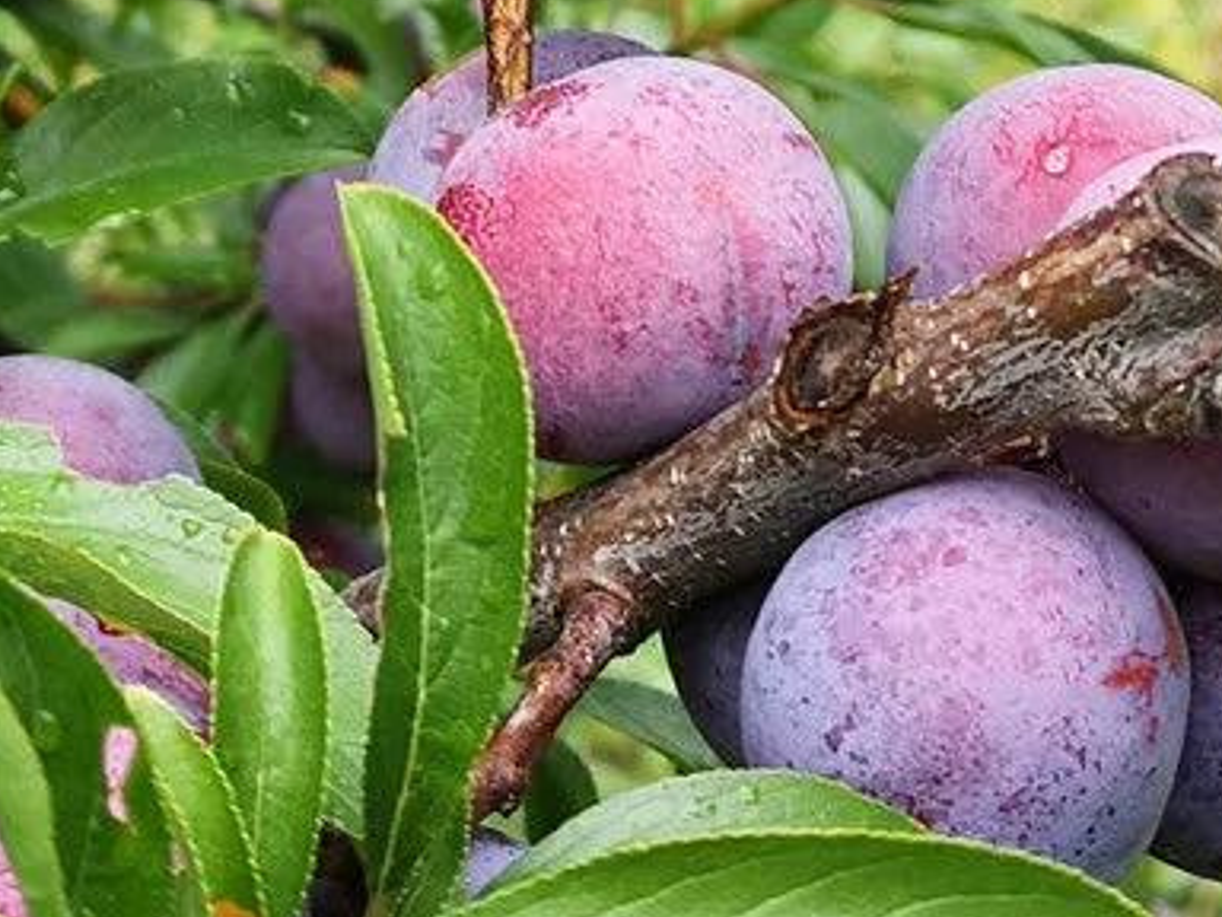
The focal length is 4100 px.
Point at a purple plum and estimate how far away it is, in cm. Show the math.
Pixel: (978, 670)
Edge pixels: (768, 597), (1182, 737)
Apparent size = sqrt((1182 - 768)^2 + (737 - 597)^2) = 437 px
True size ≈ 4.5 cm
Depth = focal length * true size / apparent size = 4100 * 4.5 / 437 = 42.2 cm
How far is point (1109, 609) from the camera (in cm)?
42.7
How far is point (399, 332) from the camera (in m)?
0.41
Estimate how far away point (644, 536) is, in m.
0.44
